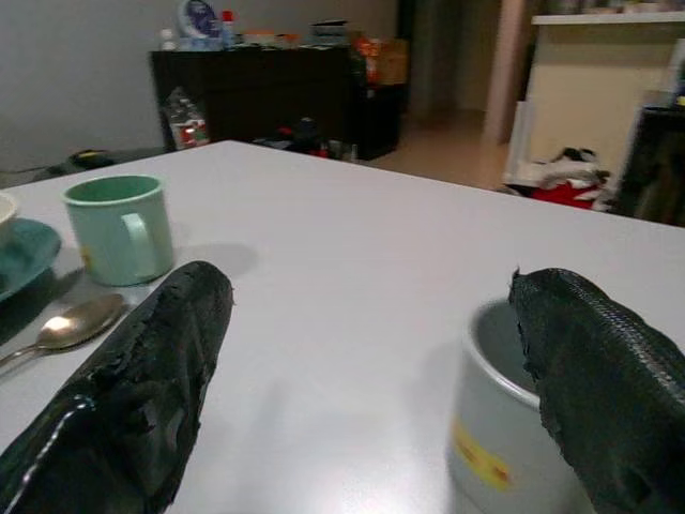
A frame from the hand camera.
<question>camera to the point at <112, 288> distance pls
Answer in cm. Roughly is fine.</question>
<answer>38 cm</answer>
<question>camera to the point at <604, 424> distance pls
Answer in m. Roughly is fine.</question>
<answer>0.07 m</answer>
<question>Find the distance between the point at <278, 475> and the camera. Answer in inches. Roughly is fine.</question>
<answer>9 in</answer>
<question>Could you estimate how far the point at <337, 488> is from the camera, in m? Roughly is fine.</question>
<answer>0.22 m</answer>
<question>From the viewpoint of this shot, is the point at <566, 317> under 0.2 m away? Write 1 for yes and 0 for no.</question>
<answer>1</answer>
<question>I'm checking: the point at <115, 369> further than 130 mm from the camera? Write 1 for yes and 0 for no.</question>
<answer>0</answer>
